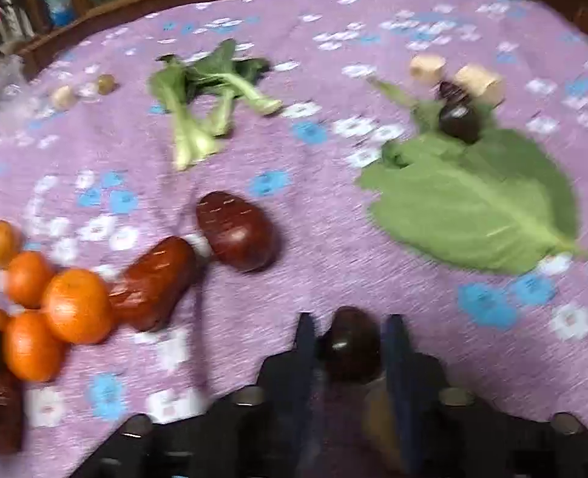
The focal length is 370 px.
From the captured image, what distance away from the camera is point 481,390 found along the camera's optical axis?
11.8 centimetres

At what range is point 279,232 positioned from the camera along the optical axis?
0.612ft

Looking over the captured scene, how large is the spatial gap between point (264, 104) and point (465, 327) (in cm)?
20.1

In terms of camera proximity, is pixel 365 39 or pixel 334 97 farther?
pixel 365 39

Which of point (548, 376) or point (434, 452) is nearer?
point (434, 452)

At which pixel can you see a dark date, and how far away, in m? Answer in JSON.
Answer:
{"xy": [350, 352], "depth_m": 0.124}

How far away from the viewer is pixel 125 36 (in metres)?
0.52

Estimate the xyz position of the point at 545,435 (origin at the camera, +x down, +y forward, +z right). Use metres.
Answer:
(0.045, 0.061, 0.054)

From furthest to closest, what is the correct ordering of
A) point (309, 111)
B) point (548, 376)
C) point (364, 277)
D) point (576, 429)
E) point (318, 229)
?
point (309, 111) → point (318, 229) → point (364, 277) → point (548, 376) → point (576, 429)

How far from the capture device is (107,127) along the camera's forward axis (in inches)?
11.86

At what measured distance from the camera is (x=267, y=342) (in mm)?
149

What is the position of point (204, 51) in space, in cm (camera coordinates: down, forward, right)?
(-21.3, 38.6, -11.0)

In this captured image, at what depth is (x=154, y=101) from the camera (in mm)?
314

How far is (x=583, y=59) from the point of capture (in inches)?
10.83

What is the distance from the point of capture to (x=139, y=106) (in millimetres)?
313

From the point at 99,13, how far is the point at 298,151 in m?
1.41

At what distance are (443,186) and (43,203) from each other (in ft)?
0.93

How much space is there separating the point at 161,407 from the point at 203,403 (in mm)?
20
